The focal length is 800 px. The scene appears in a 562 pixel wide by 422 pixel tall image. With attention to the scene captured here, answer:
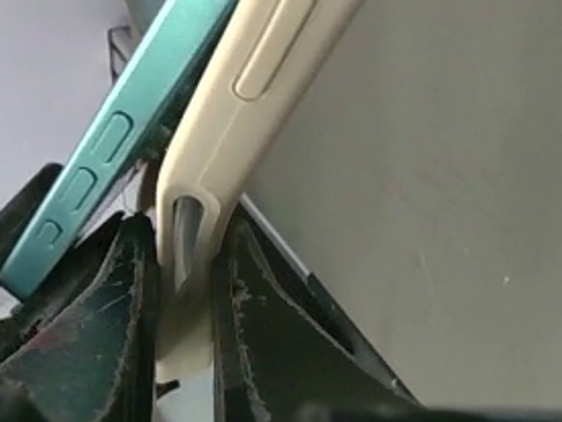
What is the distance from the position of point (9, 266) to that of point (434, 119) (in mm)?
204

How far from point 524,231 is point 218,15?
0.674 feet

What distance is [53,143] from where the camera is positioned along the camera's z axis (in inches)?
29.52

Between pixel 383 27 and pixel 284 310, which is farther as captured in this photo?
pixel 383 27

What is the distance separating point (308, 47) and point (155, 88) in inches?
1.06

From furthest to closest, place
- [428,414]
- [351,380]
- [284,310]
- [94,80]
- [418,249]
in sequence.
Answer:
[94,80] → [418,249] → [284,310] → [351,380] → [428,414]

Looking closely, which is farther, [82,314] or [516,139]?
[516,139]

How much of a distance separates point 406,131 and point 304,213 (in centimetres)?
12.3

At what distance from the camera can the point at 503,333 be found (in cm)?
31.0

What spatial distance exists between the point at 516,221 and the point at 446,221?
41 mm

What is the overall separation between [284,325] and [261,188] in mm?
390

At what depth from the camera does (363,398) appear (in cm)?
7.7

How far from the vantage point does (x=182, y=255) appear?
11.7 cm

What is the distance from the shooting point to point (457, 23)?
11.06 inches

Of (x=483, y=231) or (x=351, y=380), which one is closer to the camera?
(x=351, y=380)

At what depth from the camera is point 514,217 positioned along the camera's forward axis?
0.935 feet

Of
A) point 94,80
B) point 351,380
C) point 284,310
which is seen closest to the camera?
point 351,380

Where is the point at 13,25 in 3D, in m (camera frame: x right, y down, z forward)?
(-0.231, -0.160, 0.662)

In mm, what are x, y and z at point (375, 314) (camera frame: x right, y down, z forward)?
(45, 49, 398)

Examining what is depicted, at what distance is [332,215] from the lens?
41.2cm

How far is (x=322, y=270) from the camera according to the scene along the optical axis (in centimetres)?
44.0

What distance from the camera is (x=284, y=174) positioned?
449 millimetres

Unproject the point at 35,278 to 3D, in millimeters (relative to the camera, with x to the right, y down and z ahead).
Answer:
(-44, 12, 143)
